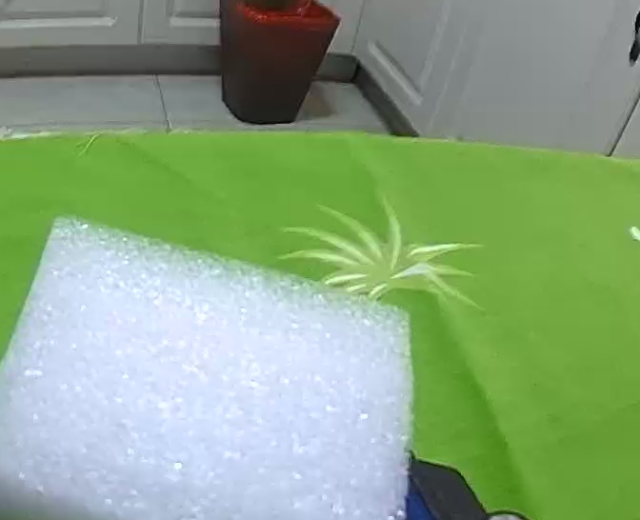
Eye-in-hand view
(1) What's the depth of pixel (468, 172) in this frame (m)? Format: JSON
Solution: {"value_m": 0.264}
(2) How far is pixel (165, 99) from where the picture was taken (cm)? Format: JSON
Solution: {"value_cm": 141.7}
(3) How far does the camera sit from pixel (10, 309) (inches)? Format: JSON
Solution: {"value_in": 5.9}
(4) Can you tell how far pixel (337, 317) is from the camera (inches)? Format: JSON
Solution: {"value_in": 4.0}
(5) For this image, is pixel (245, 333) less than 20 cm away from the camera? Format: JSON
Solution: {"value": true}
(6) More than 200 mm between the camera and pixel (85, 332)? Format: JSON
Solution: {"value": false}
